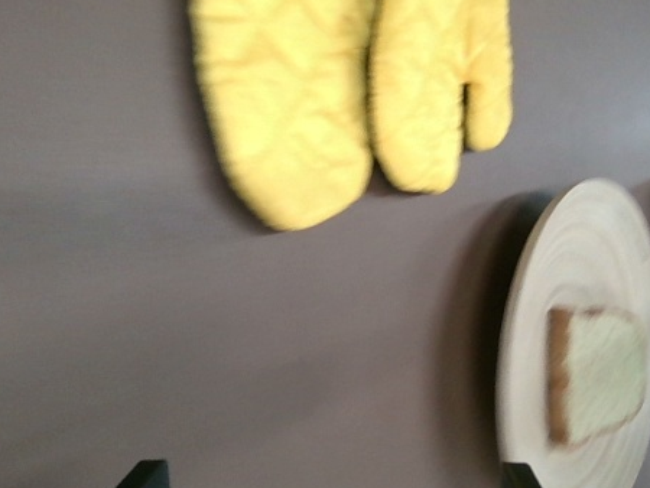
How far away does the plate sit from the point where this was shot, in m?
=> Close to 0.473 m.
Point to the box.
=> I can't see the box here.
